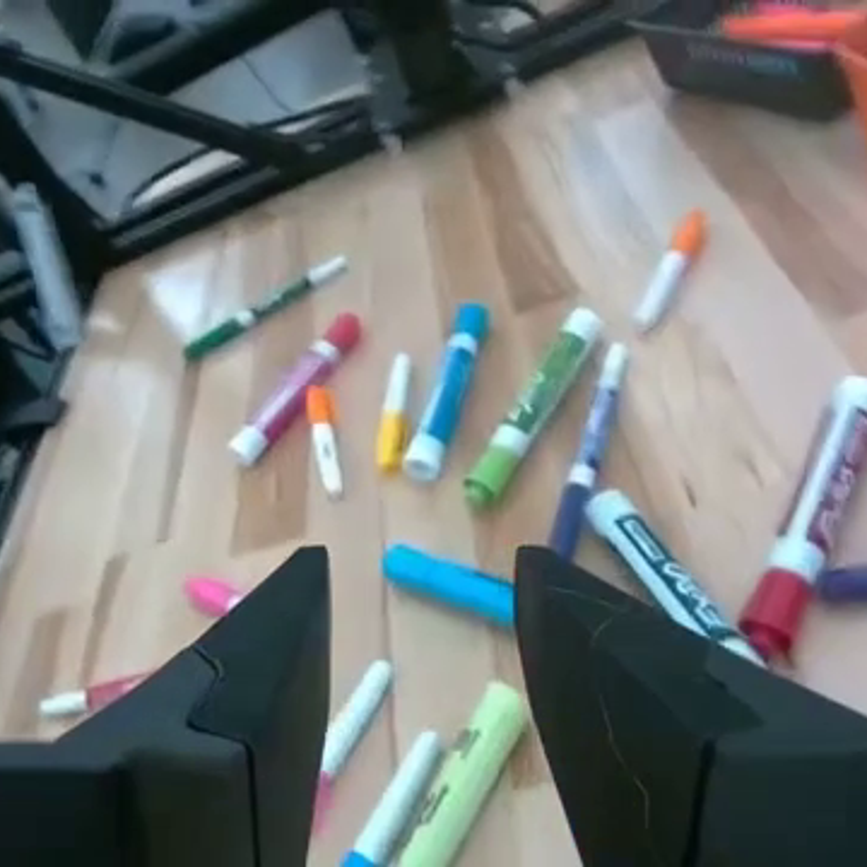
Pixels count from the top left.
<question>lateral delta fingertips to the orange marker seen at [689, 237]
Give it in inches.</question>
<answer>6.7 inches right</answer>
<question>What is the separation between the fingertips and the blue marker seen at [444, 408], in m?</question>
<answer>0.294 meters</answer>
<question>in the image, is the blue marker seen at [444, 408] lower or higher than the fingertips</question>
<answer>higher</answer>
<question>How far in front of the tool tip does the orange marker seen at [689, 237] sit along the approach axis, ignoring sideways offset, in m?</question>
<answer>0.328 meters</answer>
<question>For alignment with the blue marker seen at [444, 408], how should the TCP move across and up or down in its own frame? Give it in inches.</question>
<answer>1.5 inches right / 2.8 inches down</answer>
